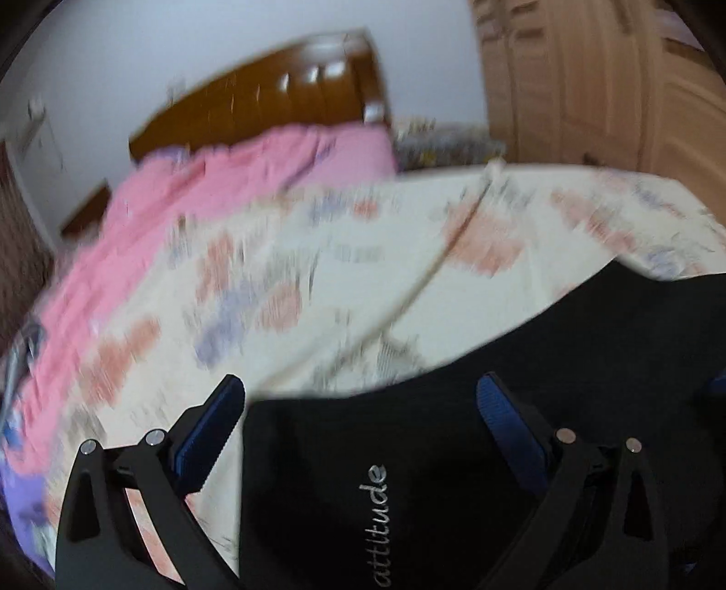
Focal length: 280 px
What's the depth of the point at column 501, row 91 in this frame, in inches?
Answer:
Roughly 40.5in.
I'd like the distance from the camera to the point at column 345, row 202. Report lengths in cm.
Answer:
Roughly 37.3cm.
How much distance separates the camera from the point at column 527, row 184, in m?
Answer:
Roughly 0.320m.
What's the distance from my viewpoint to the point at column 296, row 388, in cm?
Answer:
Roughly 18.9cm.
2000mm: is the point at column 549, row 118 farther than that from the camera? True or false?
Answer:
False.
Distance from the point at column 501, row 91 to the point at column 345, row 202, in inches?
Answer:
Roughly 52.5in.
